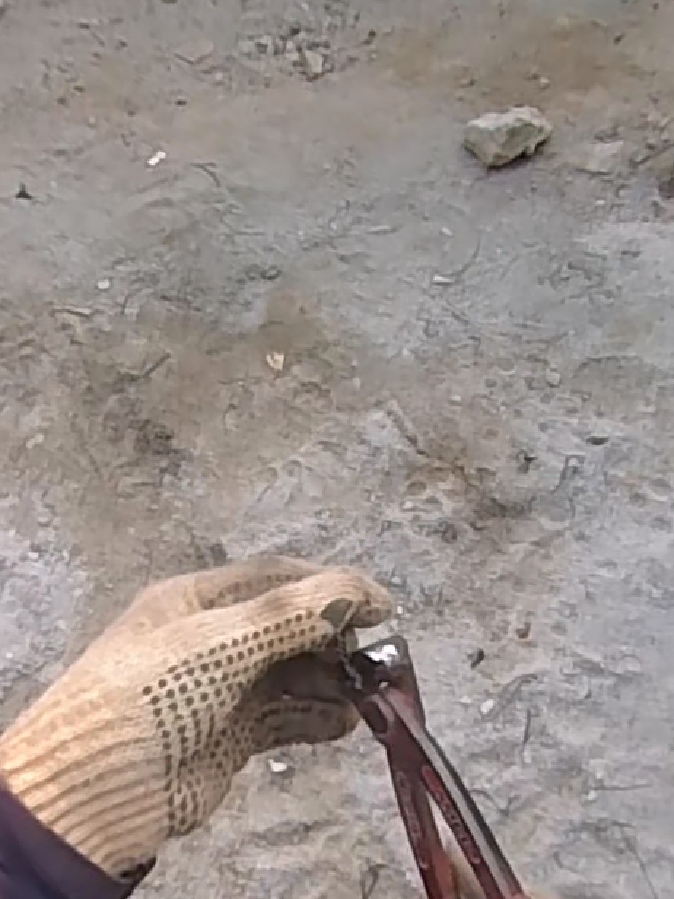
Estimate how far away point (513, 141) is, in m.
1.050
